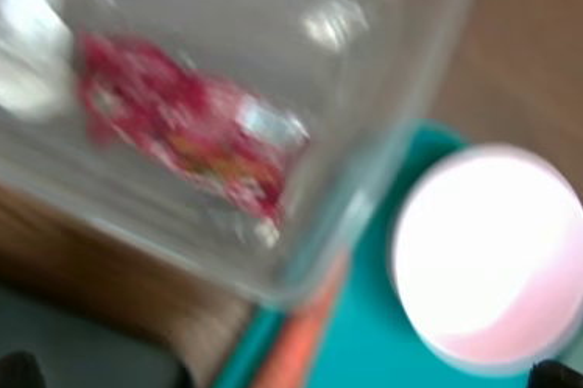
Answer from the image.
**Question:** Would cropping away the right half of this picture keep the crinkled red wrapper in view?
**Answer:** yes

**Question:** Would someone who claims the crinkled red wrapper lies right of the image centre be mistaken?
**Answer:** yes

